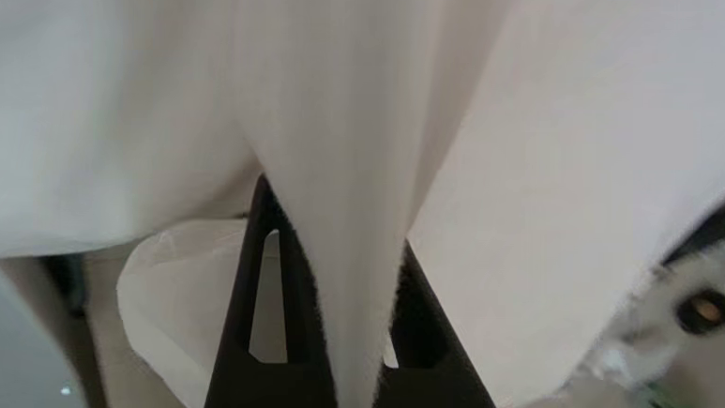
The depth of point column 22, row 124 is 177 mm.
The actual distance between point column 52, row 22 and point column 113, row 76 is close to 23 mm.
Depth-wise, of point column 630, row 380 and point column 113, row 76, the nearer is point column 113, row 76.
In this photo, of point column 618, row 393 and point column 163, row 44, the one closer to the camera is point column 163, row 44.
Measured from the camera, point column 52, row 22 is 165 mm away.
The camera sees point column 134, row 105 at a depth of 183 mm.
